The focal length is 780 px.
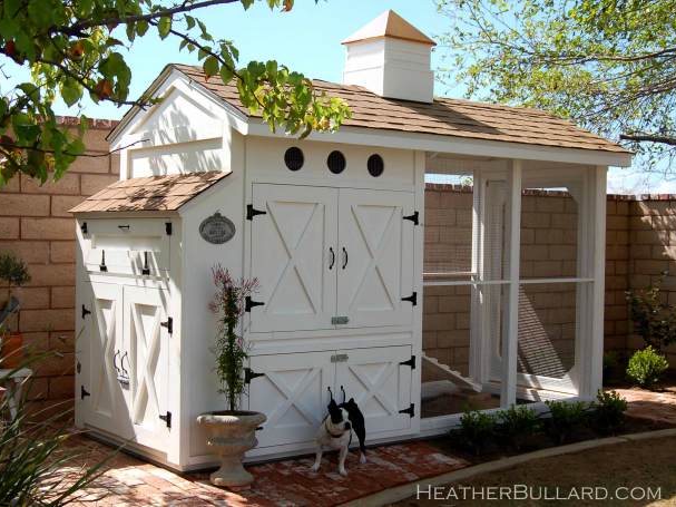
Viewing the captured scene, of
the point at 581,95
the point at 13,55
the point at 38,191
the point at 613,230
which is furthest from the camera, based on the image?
the point at 581,95

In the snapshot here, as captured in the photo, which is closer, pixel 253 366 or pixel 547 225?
pixel 253 366

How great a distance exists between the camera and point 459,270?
740cm

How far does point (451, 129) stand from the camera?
681cm

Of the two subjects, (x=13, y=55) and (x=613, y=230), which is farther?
(x=613, y=230)

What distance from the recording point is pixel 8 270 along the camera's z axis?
254 inches

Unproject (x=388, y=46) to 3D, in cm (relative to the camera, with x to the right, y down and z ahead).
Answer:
(49, -203, 761)

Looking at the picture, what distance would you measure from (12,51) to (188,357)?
8.66 feet

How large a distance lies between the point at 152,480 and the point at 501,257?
4.32 meters

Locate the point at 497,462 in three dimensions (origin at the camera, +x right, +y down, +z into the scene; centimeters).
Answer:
(129, 170, 630)

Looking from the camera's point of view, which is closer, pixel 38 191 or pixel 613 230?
pixel 38 191

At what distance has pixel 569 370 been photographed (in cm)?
794

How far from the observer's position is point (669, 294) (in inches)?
418

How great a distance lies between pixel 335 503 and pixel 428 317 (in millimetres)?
2923

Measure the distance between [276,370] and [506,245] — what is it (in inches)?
107

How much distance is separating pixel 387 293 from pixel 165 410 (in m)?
2.04

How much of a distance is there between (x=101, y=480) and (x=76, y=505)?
3.03 ft

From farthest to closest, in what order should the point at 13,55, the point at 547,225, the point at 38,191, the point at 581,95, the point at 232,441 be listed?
the point at 581,95 > the point at 547,225 > the point at 38,191 > the point at 232,441 > the point at 13,55

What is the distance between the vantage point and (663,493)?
5695 mm

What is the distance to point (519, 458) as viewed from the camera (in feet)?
21.2

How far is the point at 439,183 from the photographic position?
718 centimetres

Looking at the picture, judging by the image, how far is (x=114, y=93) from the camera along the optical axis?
13.3 feet

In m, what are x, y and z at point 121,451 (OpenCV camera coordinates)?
(-1.72, 1.58, 6.19)
